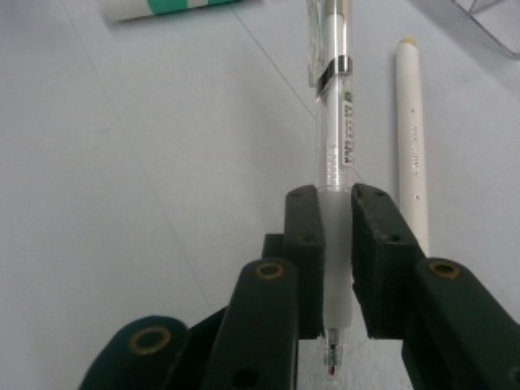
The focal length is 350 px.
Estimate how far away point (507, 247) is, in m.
0.165
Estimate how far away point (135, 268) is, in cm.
16.2
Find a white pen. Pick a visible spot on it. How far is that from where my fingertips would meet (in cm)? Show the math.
Where the fingertips would meet: at (331, 215), depth ≈ 11.2 cm
White pen: at (410, 104), depth ≈ 18.2 cm
Forward = object depth − fingertip depth = 18.2 − 11.2 = 7.0 cm
Right of the fingertips ≈ 4.6 cm
Down from the fingertips ≈ -5.3 cm
Straight-line distance = √(forward² + right² + down²) = √(7.0² + 4.6² + (-5.3)²) = 9.9 cm
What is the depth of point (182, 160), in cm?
18.4
